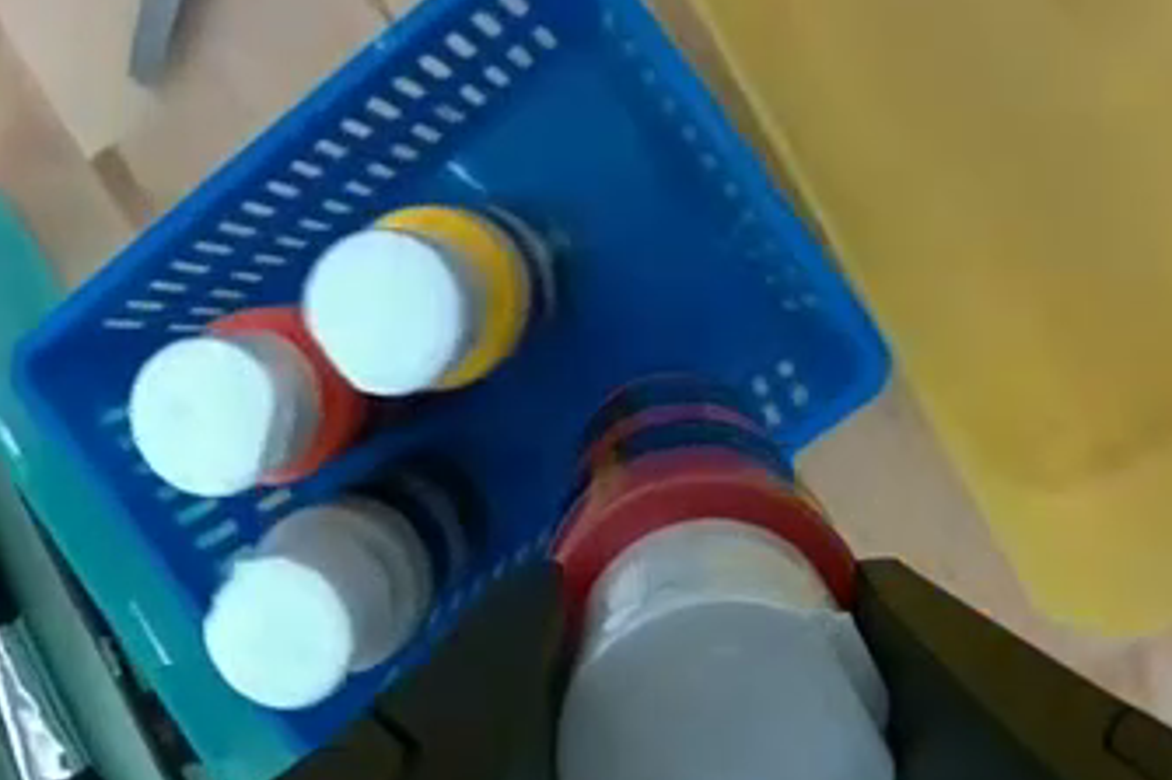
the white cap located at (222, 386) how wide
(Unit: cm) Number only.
3.0
